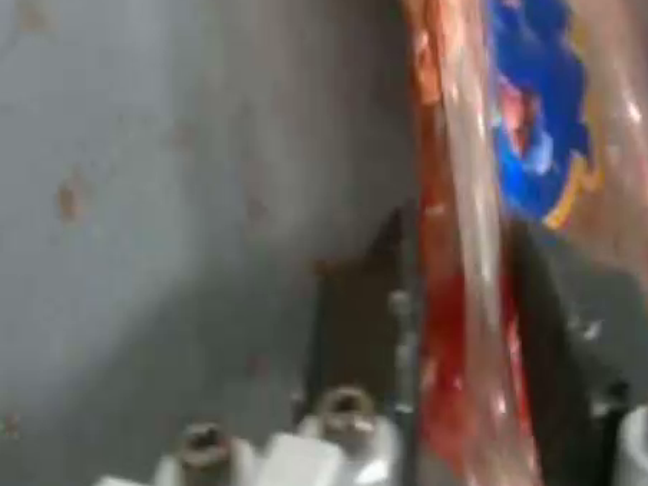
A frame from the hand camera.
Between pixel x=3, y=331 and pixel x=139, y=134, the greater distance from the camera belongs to pixel x=139, y=134.
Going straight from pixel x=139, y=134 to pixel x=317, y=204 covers 3.4 centimeters.
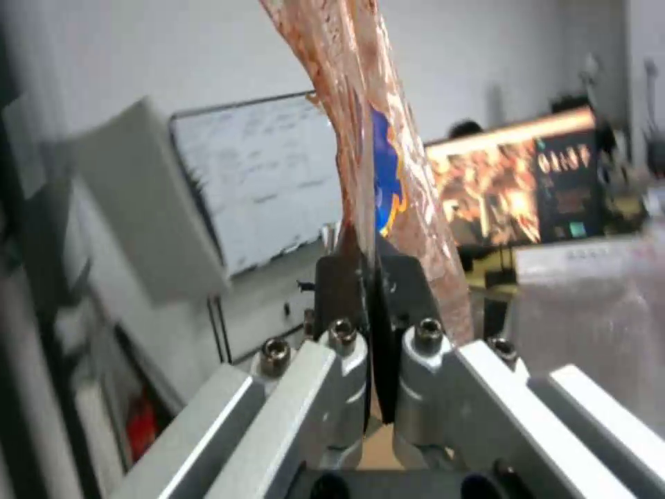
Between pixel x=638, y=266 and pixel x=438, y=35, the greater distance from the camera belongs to pixel x=438, y=35.
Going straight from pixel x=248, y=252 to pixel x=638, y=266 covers 262.8 centimeters.
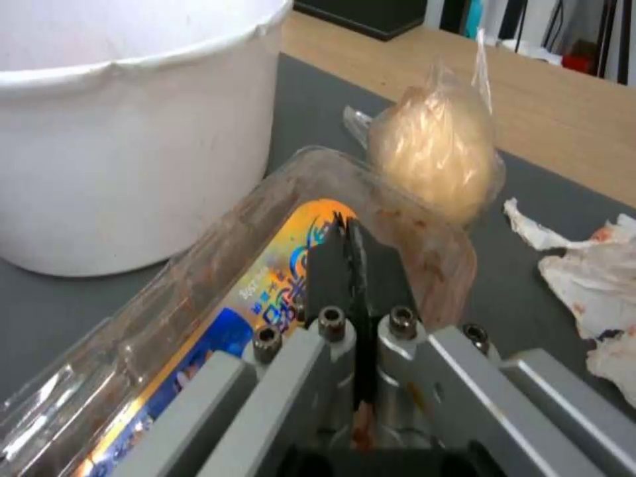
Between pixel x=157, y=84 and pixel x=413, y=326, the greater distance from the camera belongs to pixel x=157, y=84.
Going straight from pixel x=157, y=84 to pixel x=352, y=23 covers 42.6 centimeters.
